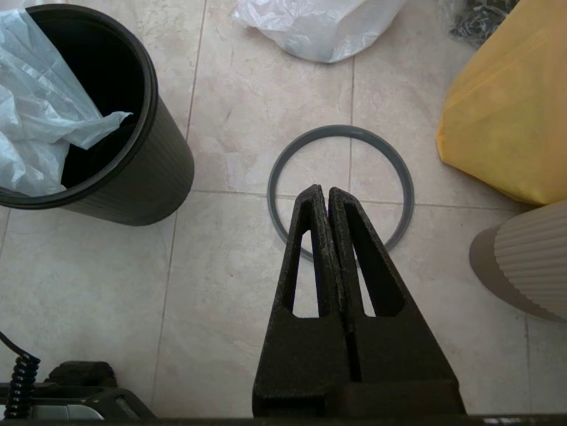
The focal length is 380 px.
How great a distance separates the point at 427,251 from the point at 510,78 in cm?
29.0

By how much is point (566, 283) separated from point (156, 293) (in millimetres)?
591

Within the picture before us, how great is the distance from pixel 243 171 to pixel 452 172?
370 millimetres

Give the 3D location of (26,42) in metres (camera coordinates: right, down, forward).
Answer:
(-0.318, -0.211, 0.477)

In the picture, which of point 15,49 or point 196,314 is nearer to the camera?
point 15,49

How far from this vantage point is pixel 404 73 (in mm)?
697

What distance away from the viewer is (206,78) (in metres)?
0.714

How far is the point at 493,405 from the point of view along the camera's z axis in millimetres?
585

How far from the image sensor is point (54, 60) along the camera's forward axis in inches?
19.79

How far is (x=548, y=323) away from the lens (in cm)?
60.1

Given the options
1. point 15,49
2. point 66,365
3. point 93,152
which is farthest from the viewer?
point 93,152

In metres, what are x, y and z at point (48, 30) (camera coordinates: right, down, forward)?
(-0.298, -0.231, 0.488)

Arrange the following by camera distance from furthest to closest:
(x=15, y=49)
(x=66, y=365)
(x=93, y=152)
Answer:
(x=93, y=152)
(x=66, y=365)
(x=15, y=49)

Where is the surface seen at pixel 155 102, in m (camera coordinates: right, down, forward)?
(-0.150, -0.130, 0.448)

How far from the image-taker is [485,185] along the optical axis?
25.73 inches

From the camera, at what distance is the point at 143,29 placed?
73.5 centimetres

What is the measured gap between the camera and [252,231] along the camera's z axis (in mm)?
662

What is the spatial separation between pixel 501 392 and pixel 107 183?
0.650 meters

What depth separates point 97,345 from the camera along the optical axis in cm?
63.7

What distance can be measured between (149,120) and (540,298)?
1.809 feet

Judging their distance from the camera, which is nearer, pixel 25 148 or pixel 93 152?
pixel 25 148

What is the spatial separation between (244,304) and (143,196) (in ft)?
0.795

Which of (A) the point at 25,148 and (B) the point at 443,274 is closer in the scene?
(A) the point at 25,148
